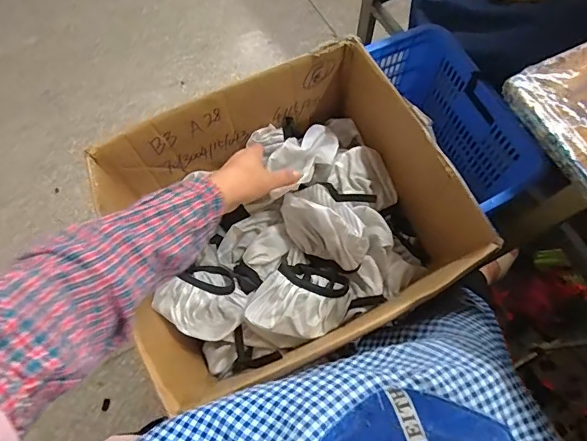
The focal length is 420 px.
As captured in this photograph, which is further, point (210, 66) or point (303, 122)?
point (210, 66)

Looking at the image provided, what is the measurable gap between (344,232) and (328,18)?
1.046 metres

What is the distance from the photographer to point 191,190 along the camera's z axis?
0.429 meters

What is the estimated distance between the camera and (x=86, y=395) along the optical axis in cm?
97.1

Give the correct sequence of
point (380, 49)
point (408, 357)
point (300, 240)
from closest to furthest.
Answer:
point (408, 357)
point (300, 240)
point (380, 49)

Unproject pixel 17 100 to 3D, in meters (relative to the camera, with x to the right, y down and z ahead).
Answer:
(-0.834, -0.361, 1.255)

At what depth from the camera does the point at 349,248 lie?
55.1 cm

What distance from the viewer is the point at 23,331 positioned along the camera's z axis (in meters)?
0.253

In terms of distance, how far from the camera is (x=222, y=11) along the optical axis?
137.3 cm

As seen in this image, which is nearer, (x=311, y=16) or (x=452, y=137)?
(x=452, y=137)

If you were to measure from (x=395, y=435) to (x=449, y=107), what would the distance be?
84.4 cm

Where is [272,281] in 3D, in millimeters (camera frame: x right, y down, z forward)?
(-28, 80, 549)

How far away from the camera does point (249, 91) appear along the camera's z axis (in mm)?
560

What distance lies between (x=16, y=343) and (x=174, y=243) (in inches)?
6.52

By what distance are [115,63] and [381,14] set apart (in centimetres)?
81.0

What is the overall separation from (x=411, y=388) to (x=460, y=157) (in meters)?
0.802

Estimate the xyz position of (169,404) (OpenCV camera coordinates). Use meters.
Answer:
(-0.122, 0.182, 0.411)

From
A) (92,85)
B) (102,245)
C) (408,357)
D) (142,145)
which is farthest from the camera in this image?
(92,85)

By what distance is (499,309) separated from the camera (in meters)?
0.981

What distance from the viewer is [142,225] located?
0.377 m

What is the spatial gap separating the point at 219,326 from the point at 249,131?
28.6 centimetres

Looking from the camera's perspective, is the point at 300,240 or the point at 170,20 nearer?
the point at 300,240

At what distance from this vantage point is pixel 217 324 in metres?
0.544
